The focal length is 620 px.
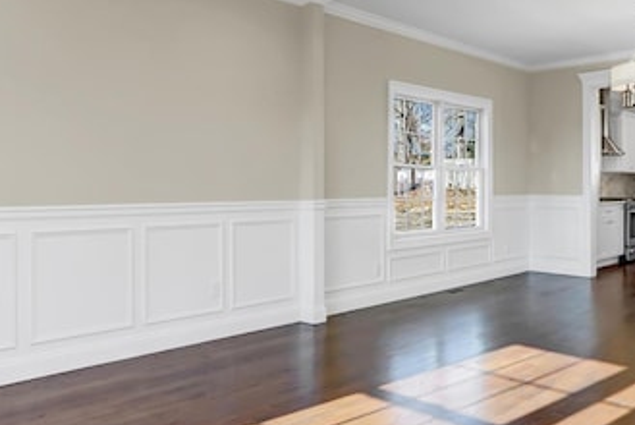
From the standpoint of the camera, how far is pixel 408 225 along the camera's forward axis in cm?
633

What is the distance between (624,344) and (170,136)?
3.49 metres

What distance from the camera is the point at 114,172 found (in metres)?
4.00

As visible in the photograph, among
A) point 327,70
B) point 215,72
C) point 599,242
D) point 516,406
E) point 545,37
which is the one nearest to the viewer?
point 516,406

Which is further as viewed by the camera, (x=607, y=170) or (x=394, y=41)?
(x=607, y=170)

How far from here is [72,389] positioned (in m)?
3.50

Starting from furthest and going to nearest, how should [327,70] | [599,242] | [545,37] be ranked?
[599,242] → [545,37] → [327,70]

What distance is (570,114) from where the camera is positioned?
7538 mm

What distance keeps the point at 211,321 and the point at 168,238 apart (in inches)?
28.0

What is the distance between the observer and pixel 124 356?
406cm

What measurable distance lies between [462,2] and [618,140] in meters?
5.28

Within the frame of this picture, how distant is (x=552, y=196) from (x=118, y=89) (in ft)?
18.7

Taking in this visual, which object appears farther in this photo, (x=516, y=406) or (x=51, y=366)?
(x=51, y=366)

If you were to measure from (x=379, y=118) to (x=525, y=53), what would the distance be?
8.15 ft

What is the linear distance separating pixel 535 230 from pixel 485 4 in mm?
3631

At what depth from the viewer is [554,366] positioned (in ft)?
12.6

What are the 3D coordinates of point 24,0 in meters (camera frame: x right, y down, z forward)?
(-1.68, -1.22, 3.57)

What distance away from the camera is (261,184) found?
191 inches

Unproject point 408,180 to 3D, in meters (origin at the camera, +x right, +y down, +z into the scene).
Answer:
(0.94, -0.33, 6.31)

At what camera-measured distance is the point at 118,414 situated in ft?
10.3

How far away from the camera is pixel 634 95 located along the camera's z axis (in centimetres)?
545

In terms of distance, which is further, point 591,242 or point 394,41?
point 591,242

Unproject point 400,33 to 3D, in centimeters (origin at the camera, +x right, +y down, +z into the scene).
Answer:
(82, -176, 598)
